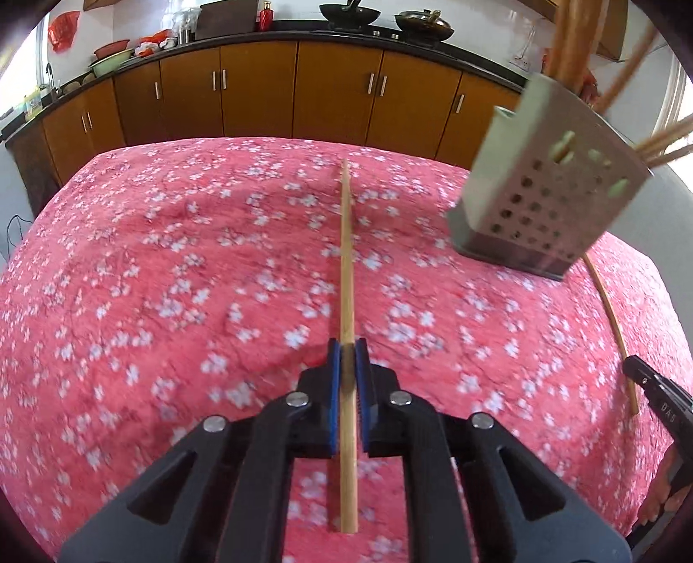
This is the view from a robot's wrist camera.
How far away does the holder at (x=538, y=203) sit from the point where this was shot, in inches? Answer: 5.4
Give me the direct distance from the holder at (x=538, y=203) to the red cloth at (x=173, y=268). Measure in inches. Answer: 9.3
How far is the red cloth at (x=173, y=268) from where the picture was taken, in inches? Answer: 5.5
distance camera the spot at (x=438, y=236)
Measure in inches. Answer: 7.5
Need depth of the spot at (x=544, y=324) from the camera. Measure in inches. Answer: 6.0
